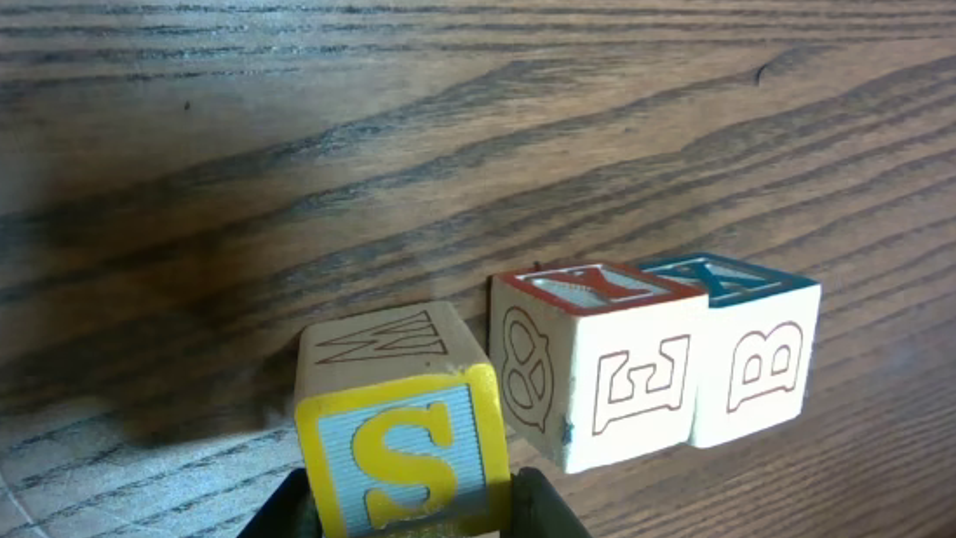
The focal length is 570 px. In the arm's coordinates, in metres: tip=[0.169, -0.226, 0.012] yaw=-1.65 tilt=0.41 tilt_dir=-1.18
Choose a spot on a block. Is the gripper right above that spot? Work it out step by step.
Block: pixel (396, 392)
Where the gripper would land: (399, 501)
Gap right in the image ≈ -0.003 m
Gap up in the image ≈ 0.024 m
Image right, in the arm's axes = (cos(yaw), sin(yaw)) = (cos(-1.65), sin(-1.65)) = (-0.079, -0.997)
Image up, in the arm's axes = (-sin(yaw), cos(yaw)) = (0.997, -0.079)
Move = gap right * image right + gap up * image up = -0.003 * (-0.079, -0.997) + 0.024 * (0.997, -0.079) = (0.024, 0.001) m
New position = tip + move = (0.169, -0.226) + (0.024, 0.001) = (0.193, -0.225) m
Length of the move = sqrt(0.024^2 + 0.001^2) = 0.024 m
Lined up (within 0.02 m)? 0.024 >= 0.02, so no
